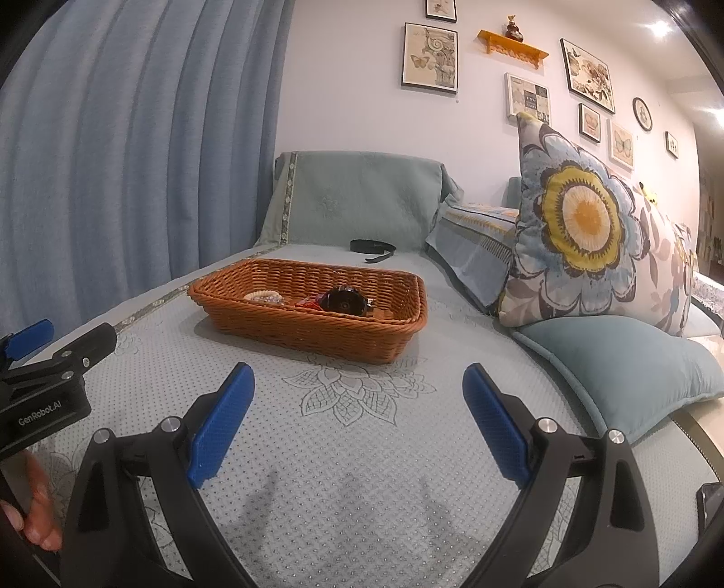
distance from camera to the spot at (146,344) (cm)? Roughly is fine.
28
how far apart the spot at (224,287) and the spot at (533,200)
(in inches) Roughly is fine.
20
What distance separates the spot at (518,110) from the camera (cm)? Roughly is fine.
111
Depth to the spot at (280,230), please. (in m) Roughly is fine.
1.21
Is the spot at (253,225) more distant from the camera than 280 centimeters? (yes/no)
no
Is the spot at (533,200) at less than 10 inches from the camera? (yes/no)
no
